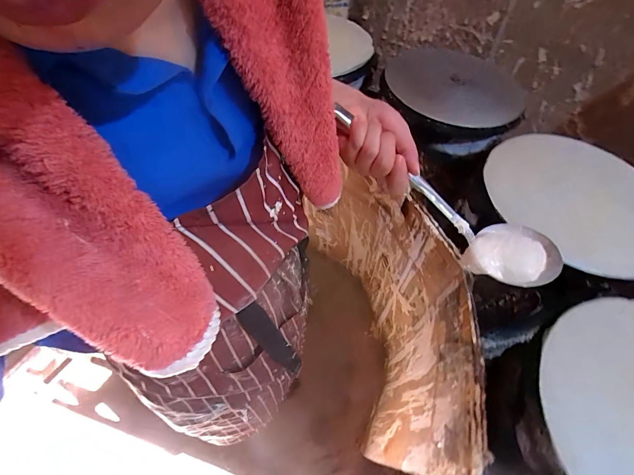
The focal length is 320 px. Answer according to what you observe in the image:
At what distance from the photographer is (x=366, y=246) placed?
48.03 inches

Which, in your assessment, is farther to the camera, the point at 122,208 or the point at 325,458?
the point at 325,458

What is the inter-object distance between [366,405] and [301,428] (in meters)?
0.257

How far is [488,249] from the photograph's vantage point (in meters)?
0.399

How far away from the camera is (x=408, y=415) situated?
865mm

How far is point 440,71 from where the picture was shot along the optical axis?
0.906m

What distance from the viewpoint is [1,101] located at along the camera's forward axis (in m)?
0.105

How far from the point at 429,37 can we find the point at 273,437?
69.05 inches

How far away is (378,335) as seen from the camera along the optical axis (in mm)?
1357

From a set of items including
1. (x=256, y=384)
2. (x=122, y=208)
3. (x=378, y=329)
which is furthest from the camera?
(x=378, y=329)

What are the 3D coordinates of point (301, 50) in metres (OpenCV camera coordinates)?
(-0.011, -0.131, 0.227)

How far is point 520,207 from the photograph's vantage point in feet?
2.931

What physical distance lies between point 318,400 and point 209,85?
4.185 ft

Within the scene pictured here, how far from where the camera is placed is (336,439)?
1.177m

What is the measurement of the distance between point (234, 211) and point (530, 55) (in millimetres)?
1844

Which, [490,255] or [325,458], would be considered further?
[325,458]

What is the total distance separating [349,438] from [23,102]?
133.5 cm

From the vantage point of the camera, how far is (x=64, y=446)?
1176mm

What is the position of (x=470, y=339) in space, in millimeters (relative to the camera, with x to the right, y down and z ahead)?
(290, 191, 611)

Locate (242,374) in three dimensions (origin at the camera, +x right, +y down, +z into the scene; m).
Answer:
(-0.104, 0.191, 0.450)

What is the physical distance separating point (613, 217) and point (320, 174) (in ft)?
2.523

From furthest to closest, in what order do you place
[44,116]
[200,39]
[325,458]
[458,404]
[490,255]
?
[325,458] > [458,404] > [490,255] > [200,39] > [44,116]

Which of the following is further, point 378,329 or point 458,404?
point 378,329
